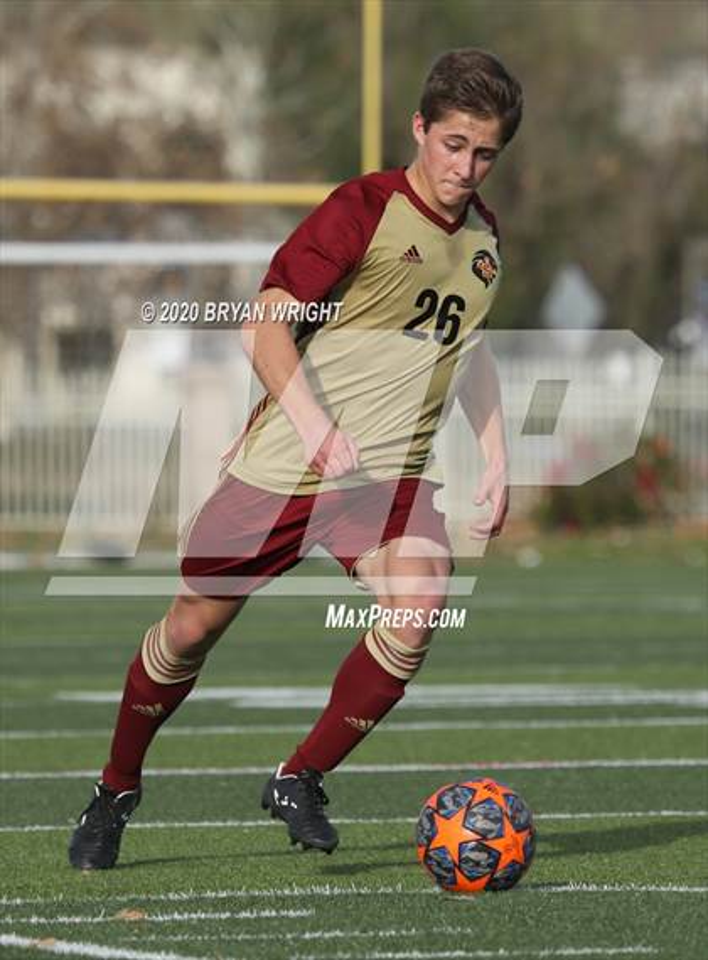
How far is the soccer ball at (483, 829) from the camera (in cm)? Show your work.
Edge pixels: (415, 837), (535, 837)
Physical size ~ 29.7 cm
Apparent size = 535 - 415 = 120 px
Focal length ~ 4960 px
Depth = focal length * physical size / apparent size = 4960 * 29.7 / 120 = 1227.6 cm
